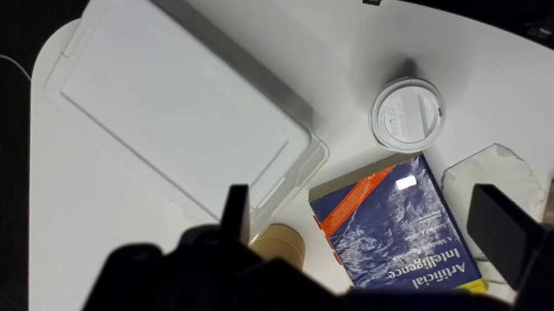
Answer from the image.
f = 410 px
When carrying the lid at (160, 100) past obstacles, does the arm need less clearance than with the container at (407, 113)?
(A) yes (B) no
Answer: (B)
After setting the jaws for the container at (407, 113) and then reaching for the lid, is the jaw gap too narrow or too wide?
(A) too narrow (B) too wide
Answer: (A)
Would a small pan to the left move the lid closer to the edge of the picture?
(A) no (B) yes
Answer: (A)
